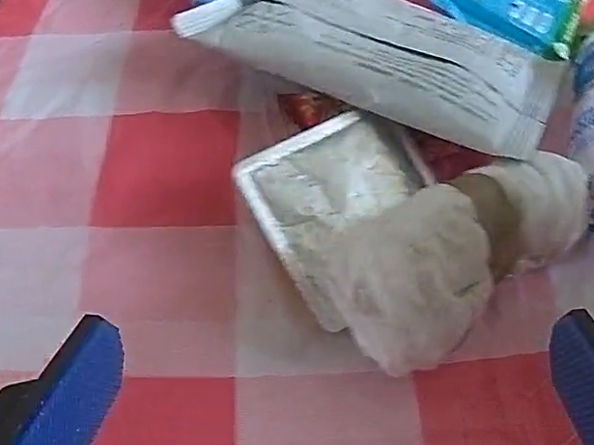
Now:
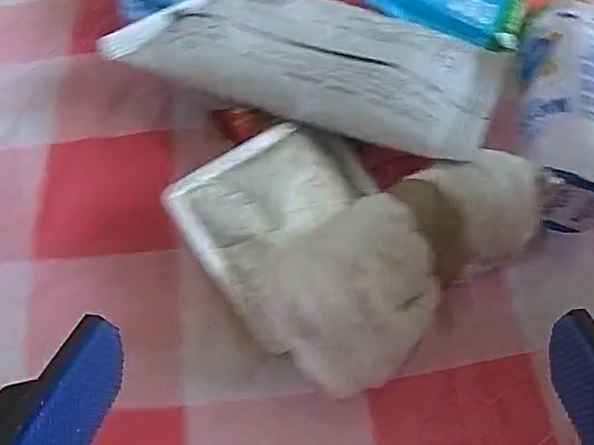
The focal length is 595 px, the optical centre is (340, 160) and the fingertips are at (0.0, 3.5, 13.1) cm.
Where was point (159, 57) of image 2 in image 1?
[231, 39]
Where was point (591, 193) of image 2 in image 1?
out of view
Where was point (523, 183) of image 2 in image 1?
[576, 186]
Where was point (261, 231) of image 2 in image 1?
[323, 213]
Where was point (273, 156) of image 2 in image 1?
[339, 143]
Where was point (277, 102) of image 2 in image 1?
[347, 91]
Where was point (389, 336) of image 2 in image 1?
[446, 320]
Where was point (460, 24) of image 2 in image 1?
[518, 31]
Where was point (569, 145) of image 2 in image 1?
out of view
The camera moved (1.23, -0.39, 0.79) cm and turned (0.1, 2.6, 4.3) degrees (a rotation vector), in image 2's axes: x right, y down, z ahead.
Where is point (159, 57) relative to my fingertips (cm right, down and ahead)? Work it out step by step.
Match in image 1: (231, 39)
Lens distortion: too large to triangulate
Depth ≈ 21.6 cm
Right of the camera ≈ -6.9 cm
Down from the camera ≈ -3.9 cm
From the fingertips = (right, down, depth) - fingertips = (-6.9, -3.9, 21.6) - (0.0, 3.5, 13.1) = (-6.9, -7.4, 8.5) cm
Between the fingers? no
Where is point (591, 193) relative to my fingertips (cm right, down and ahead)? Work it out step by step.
Match in image 1: out of view, so can't triangulate
Depth ≈ 18.7 cm
Right of the camera ≈ 8.4 cm
Down from the camera ≈ 1.1 cm
From the fingertips = (right, down, depth) - fingertips = (8.4, 1.1, 18.7) - (0.0, 3.5, 13.1) = (8.4, -2.4, 5.6) cm
Between the fingers? no
